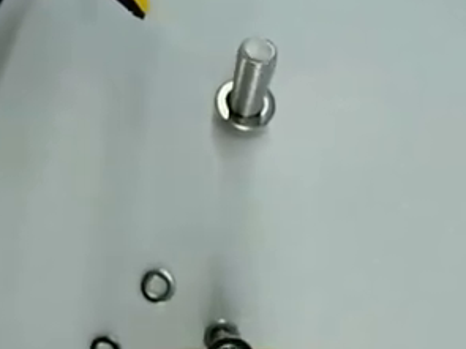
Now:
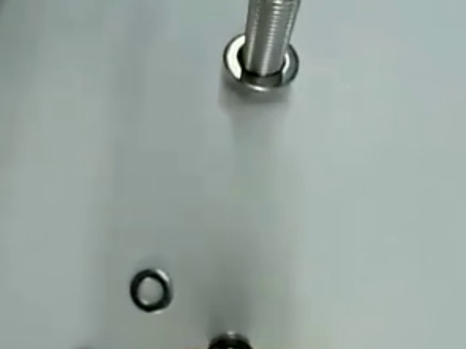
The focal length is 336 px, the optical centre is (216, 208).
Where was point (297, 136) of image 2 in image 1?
[272, 164]
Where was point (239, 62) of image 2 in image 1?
[227, 104]
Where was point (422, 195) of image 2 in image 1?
[376, 210]
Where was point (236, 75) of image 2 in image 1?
[224, 115]
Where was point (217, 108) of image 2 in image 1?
[208, 141]
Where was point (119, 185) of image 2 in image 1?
[130, 203]
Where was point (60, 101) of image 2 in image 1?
[78, 130]
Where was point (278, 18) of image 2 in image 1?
[258, 78]
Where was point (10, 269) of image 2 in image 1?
[36, 270]
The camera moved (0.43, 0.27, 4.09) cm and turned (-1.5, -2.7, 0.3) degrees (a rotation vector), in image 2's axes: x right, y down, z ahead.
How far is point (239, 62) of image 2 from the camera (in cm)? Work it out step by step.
Same point in image 1: (227, 104)
Lens distortion: too large to triangulate
Estimated depth ≈ 14.7 cm
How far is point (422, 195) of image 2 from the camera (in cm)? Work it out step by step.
Same point in image 1: (376, 210)
Lens distortion: too large to triangulate
Estimated depth ≈ 15.0 cm
